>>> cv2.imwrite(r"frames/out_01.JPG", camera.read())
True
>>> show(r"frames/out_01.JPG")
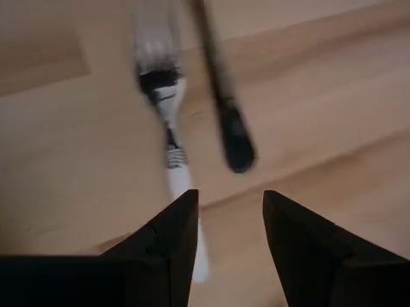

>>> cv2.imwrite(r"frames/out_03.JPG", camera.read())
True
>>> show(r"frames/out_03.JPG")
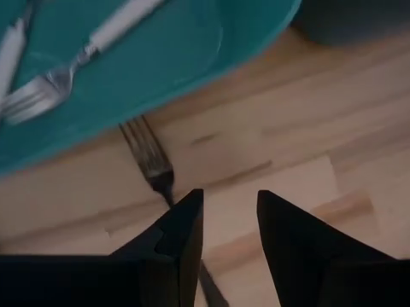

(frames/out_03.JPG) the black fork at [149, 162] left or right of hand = left
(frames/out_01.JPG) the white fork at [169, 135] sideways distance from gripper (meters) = left by 0.033
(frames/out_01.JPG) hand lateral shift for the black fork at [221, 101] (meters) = left by 0.003
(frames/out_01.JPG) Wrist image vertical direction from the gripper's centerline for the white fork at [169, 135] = up
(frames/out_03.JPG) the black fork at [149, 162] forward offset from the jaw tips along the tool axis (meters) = 0.116
